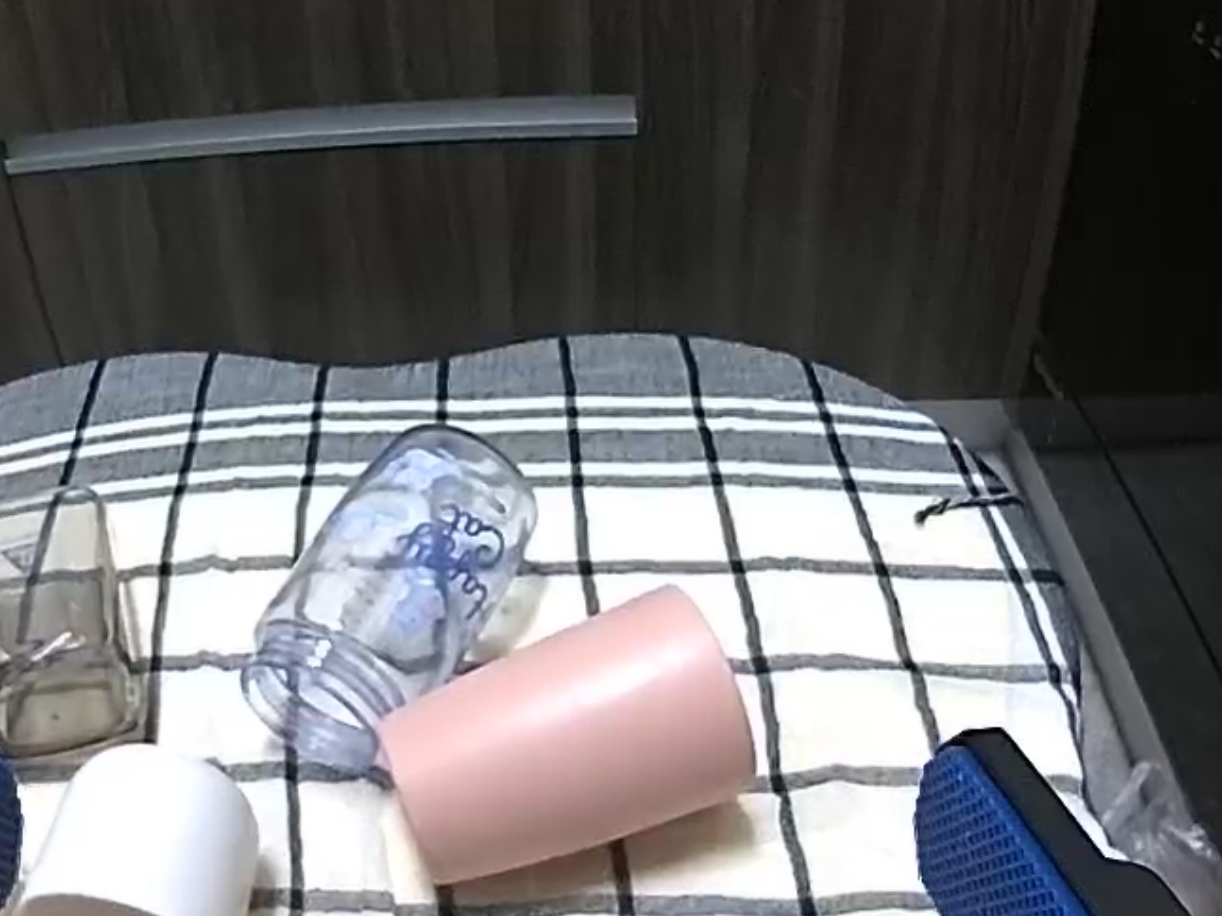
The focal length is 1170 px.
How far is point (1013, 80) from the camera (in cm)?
93.7
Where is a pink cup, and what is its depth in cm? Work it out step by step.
Location: (612, 728)
Edge pixels: (401, 804), (732, 680)
Span in pixels = √((732 − 401)² + (804 − 680)²) = 353 px
True span ≈ 10.5 cm
Distance from the camera = focal length × true span / span in pixels = 1170 × 10.5 / 353 = 34.8 cm
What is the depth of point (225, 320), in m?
1.143
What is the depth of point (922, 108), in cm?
96.3
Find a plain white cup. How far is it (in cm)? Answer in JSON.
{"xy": [150, 856], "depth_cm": 31.1}
